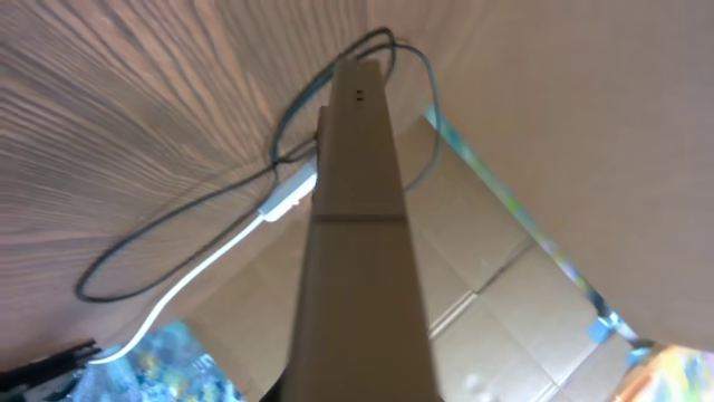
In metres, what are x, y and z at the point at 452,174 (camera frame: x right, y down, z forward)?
(0.249, -0.071, 0.957)

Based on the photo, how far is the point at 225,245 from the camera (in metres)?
0.562

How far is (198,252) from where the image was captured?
505 mm

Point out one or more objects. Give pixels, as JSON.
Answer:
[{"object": "phone", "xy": [357, 233]}, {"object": "white cord", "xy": [205, 264]}, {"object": "cable", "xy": [167, 241]}]

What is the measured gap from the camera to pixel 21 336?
1.066ft

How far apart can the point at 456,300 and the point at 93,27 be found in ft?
3.042

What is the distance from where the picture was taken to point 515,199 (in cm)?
93.5

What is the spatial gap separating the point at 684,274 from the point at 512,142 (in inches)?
14.94

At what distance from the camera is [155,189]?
283 millimetres

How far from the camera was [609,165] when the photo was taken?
594 mm

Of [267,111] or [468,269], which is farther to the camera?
[468,269]

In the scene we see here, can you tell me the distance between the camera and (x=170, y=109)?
0.717ft

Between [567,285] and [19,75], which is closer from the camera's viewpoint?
[19,75]

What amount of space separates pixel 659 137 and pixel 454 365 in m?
0.680

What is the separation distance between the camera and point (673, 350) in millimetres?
859

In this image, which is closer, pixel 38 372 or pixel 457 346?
pixel 38 372

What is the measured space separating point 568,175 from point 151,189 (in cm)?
70.7

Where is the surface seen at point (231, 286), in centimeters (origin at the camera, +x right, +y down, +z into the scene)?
(-32.0, 21.4, 91.4)
